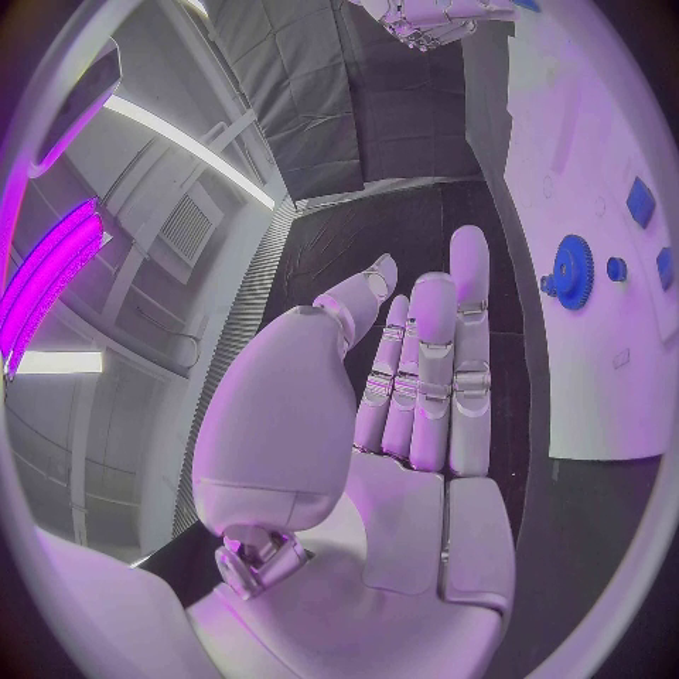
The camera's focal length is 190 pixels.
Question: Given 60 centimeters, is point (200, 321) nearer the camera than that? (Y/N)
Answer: N

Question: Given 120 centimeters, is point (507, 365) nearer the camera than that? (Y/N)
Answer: Y

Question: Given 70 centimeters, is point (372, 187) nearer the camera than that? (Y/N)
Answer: N

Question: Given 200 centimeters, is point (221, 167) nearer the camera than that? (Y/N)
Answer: Y

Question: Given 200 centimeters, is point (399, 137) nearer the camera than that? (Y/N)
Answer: Y

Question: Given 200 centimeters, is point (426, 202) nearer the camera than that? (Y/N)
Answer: Y

